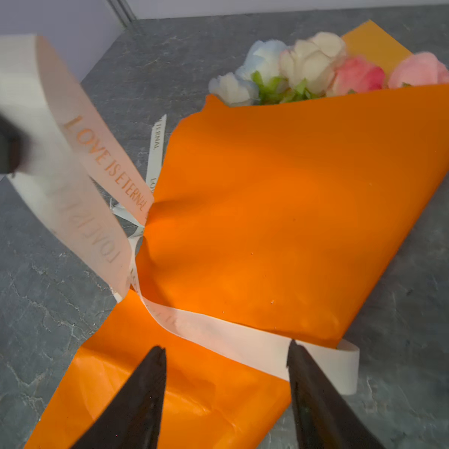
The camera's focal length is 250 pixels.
Question: Which way should I jog the tool to line it up with the cream lettered ribbon located at 11,69, left or right?
Answer: Left

Question: Forward gap along the approach axis between gripper tips and the cream lettered ribbon located at 11,69?
Answer: 25 mm

Question: up or down, gripper frame, gripper line to the cream lettered ribbon located at 11,69, how far
Answer: 90 mm up

